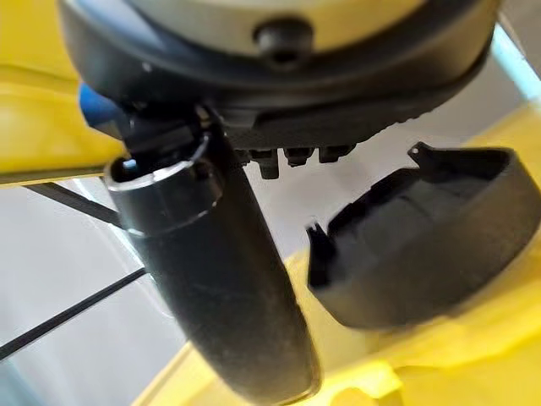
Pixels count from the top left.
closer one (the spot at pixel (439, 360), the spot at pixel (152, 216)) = spot at pixel (152, 216)
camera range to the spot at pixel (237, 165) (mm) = 70
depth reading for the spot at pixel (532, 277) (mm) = 141
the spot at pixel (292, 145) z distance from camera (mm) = 83
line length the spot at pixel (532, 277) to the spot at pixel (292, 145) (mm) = 163
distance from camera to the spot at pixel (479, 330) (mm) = 133
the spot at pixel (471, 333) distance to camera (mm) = 134
